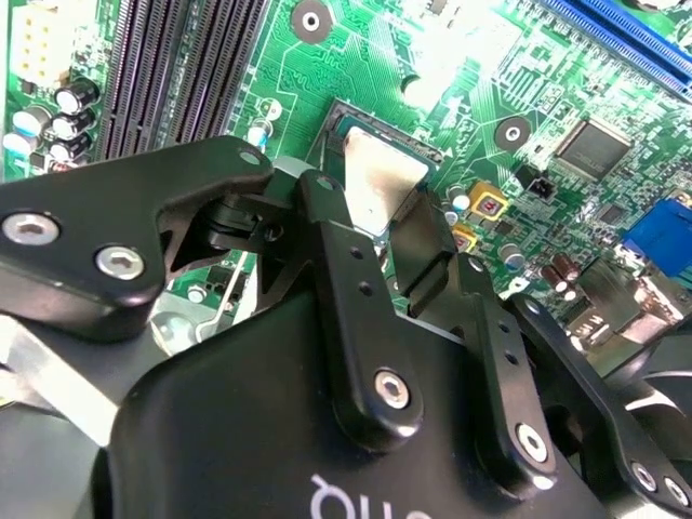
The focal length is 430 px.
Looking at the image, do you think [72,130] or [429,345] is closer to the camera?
[429,345]

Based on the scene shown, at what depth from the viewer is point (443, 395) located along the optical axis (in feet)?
0.270

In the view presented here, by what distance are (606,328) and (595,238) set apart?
0.145 ft

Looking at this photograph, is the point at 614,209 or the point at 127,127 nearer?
the point at 127,127

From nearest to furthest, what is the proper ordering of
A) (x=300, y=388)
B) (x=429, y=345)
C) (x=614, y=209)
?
1. (x=300, y=388)
2. (x=429, y=345)
3. (x=614, y=209)

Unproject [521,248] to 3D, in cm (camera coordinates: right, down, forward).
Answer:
(7.3, -0.4, 17.6)

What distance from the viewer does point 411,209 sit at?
0.155 metres

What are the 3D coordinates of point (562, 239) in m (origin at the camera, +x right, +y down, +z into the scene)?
(0.089, -0.007, 0.173)

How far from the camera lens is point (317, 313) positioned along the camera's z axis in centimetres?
8.4

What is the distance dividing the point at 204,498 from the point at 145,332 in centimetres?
3.1

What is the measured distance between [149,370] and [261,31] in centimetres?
10.7

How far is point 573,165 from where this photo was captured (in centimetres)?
15.3

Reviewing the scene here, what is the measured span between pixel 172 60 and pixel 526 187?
12.2cm

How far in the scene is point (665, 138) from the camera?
14.8cm

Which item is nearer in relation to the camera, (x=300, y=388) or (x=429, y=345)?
(x=300, y=388)

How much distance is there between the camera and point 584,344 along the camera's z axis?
0.198 meters

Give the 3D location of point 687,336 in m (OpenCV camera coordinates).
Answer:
(0.102, 0.023, 0.125)

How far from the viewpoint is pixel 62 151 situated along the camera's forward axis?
0.137m

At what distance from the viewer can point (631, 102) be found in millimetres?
140

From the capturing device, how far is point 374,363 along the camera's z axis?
0.071m

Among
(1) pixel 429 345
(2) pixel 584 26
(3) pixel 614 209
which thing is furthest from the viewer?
(3) pixel 614 209

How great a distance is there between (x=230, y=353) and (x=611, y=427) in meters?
0.084

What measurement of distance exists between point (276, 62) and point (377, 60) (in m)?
0.032
